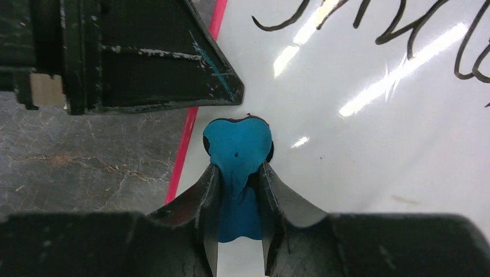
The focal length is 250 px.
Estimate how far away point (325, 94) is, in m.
0.141
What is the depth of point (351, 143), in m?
0.146
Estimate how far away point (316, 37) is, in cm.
13.5
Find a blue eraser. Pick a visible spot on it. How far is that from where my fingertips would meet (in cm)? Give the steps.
Where the fingertips would meet: at (241, 167), depth ≈ 15.0 cm
Blue eraser: at (238, 141), depth ≈ 13.3 cm
Forward = object depth - fingertip depth = 13.3 - 15.0 = -1.7 cm
Right of the fingertips ≈ -0.1 cm
Down from the fingertips ≈ -1.6 cm
Distance = √(forward² + right² + down²) = √((-1.7)² + (-0.1)² + (-1.6)²) = 2.3 cm
